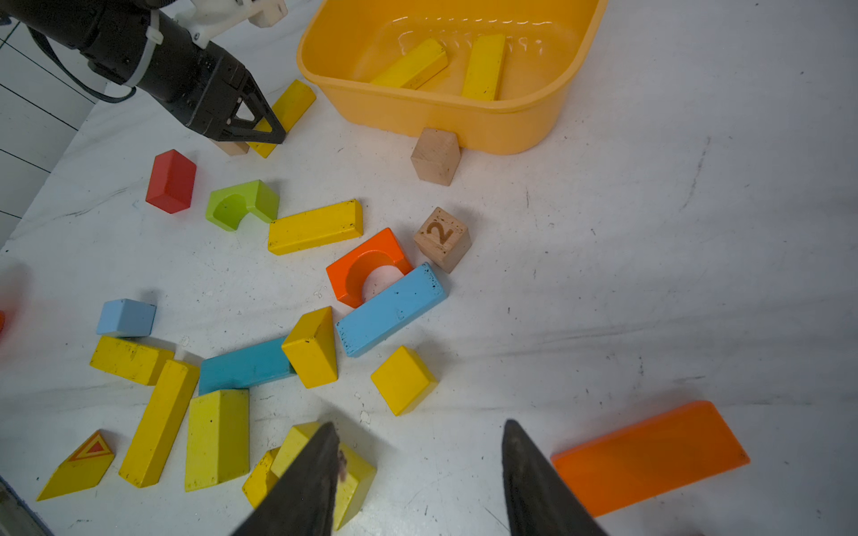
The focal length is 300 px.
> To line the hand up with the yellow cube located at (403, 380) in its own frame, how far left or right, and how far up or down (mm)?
Go 10 mm left and 60 mm down.
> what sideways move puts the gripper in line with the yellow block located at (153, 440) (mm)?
About 221 mm left, I think.
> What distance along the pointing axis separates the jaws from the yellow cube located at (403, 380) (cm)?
Roughly 8.1 cm ahead of the tips.
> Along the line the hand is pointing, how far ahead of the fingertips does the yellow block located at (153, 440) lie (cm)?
Still 9.9 cm.
